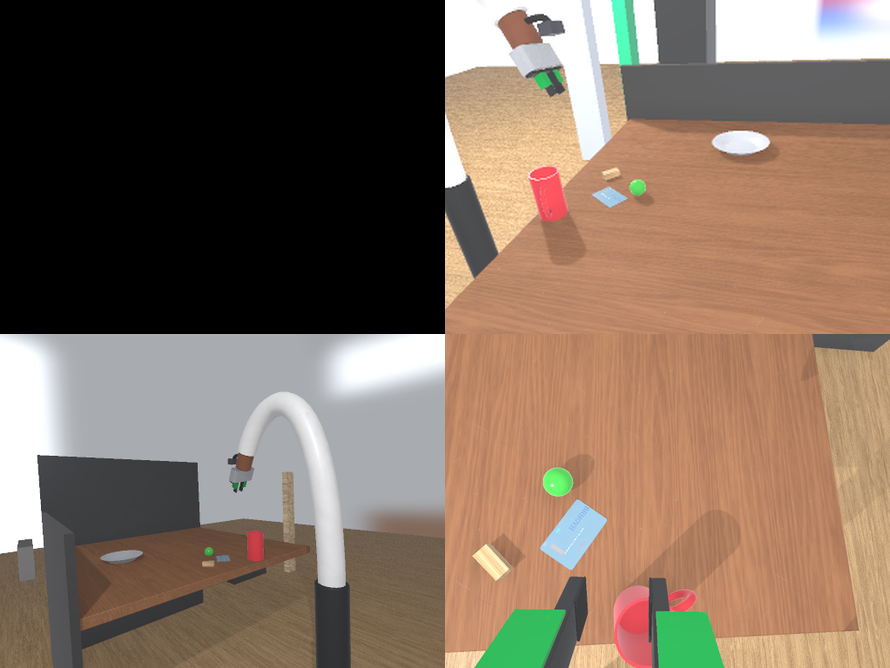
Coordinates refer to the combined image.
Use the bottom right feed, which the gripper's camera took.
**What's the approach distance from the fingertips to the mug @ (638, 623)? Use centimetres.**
Approx. 21.0 centimetres.

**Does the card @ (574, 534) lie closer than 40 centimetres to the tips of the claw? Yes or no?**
yes

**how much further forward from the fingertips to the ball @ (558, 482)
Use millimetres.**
Close to 255 millimetres.

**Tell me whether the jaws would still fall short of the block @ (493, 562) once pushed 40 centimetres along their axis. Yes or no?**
no

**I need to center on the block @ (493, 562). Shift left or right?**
Left.

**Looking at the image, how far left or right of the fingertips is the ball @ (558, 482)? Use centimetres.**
Estimate: 10.5 centimetres left.

